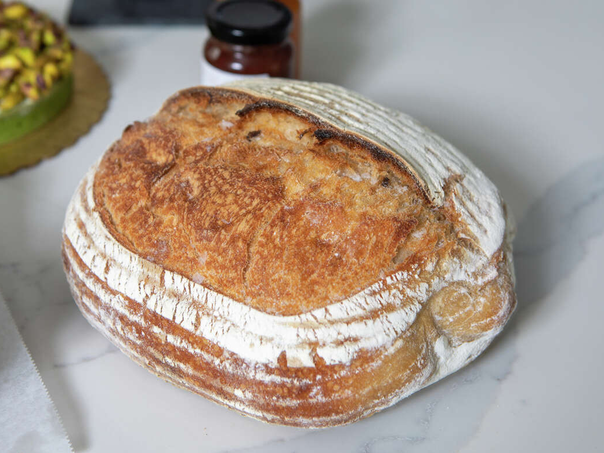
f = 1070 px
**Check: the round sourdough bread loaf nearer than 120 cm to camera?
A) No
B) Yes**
B) Yes

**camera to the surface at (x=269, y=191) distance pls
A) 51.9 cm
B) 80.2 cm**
A) 51.9 cm

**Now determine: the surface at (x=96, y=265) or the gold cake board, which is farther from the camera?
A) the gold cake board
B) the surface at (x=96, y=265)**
A) the gold cake board

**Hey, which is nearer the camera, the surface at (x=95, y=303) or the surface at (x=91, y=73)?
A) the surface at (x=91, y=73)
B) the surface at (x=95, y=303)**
B) the surface at (x=95, y=303)

